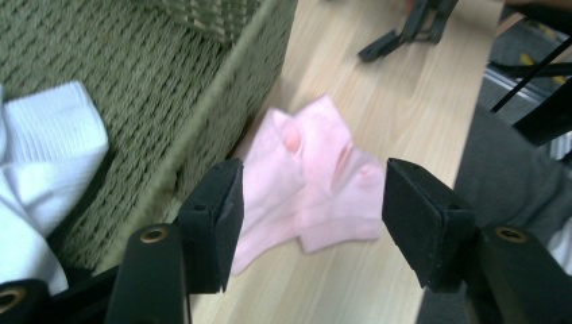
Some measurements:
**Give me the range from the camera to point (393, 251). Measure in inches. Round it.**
10in

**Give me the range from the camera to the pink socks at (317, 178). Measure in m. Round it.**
0.25m

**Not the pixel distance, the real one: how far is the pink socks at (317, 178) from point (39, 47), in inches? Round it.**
10in

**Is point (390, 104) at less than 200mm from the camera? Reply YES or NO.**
NO

